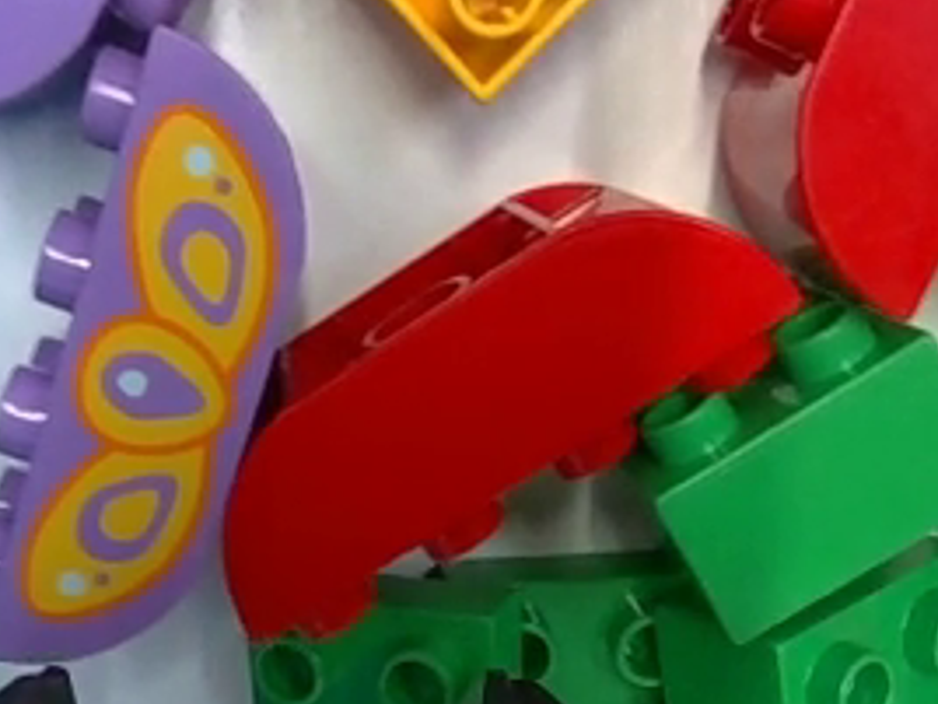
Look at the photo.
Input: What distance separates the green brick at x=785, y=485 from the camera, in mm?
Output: It's roughly 136 millimeters from the lens.
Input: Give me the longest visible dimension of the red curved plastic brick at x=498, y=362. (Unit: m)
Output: Roughly 0.057 meters.
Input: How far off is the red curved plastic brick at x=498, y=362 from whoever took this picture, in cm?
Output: Maybe 13.2 centimeters.
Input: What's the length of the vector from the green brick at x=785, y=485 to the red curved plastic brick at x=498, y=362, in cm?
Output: ~3.2 centimeters
